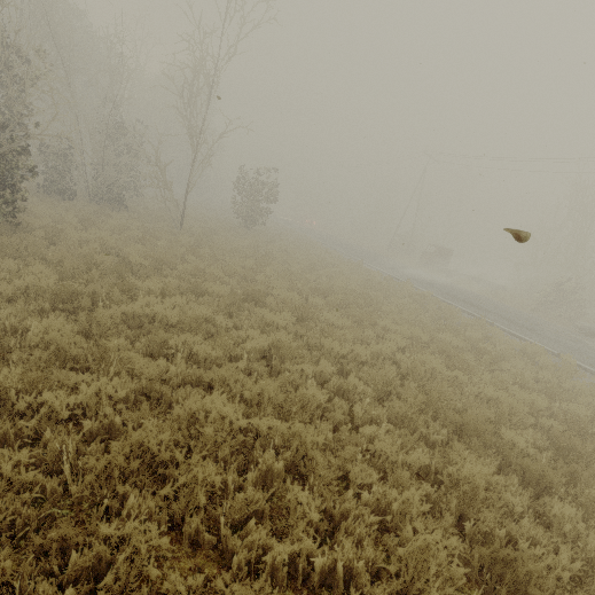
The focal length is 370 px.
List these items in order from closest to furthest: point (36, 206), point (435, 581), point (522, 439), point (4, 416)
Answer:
1. point (435, 581)
2. point (4, 416)
3. point (522, 439)
4. point (36, 206)

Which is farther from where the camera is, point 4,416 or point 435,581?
point 4,416

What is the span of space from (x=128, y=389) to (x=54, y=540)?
2.06 metres

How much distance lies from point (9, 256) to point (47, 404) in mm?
6741

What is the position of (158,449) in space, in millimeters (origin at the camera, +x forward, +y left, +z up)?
(4129, 1594, -1759)

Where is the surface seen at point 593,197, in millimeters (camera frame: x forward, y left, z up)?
(26780, -21102, 7056)

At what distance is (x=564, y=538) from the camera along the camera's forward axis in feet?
15.1

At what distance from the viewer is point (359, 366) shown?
8.11 metres

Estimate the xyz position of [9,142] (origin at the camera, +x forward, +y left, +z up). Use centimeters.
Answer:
(1064, 830, 444)

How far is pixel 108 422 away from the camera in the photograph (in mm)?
4423

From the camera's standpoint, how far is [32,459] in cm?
328

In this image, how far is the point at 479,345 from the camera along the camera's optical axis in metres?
10.9

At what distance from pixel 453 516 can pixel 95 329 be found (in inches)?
235

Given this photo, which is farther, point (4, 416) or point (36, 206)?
point (36, 206)

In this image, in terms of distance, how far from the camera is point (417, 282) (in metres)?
23.6

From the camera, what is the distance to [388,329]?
1207cm

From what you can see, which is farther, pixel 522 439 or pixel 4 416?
pixel 522 439

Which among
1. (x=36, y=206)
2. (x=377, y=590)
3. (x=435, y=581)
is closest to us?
(x=377, y=590)

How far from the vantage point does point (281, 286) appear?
12.9 m

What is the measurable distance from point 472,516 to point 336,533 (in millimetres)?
1858

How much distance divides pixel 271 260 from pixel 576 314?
20.3 m

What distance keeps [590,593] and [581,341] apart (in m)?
17.3

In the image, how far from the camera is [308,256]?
21.6 meters
